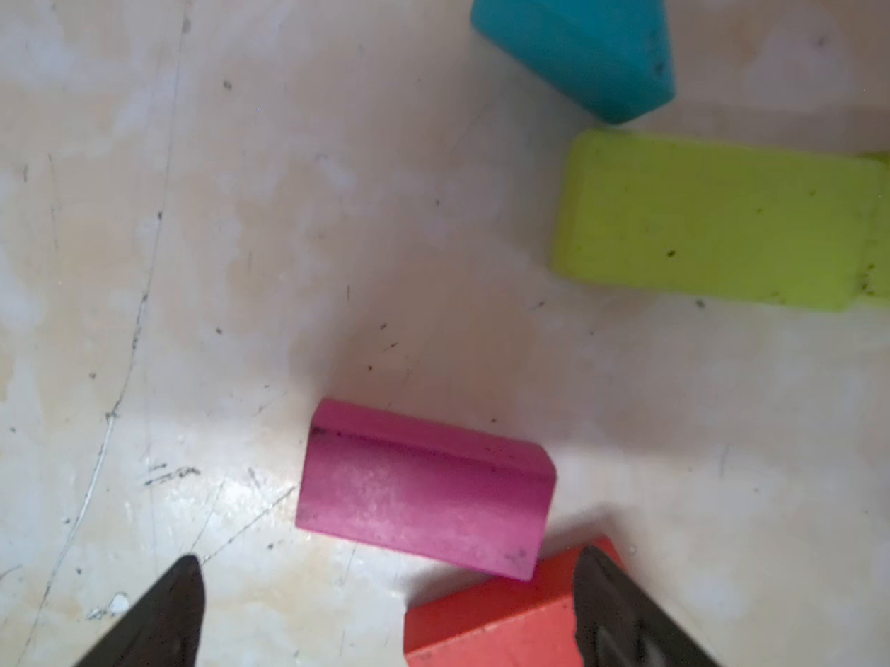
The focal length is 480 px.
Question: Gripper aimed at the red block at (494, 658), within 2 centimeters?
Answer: no

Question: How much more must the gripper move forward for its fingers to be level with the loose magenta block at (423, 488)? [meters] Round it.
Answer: 0.02

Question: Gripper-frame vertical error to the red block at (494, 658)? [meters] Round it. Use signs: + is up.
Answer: -0.04

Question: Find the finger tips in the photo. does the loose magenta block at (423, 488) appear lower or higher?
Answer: higher

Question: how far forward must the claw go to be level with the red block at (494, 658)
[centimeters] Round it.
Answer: 1

